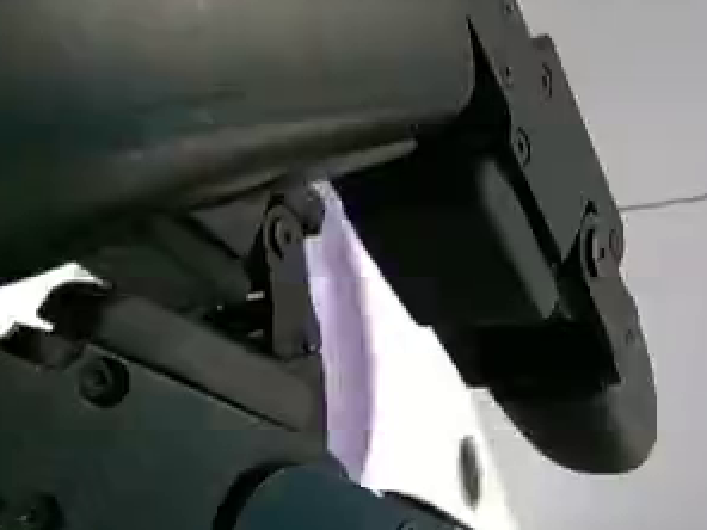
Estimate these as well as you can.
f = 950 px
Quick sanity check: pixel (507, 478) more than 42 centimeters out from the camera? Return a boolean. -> True
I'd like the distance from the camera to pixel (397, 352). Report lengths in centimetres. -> 58.4
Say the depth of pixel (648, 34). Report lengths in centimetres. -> 59.0
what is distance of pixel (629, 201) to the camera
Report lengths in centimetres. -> 65.5
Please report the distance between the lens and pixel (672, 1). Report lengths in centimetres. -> 57.6
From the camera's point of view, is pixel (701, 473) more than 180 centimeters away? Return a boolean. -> False
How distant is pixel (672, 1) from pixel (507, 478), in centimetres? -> 42.8
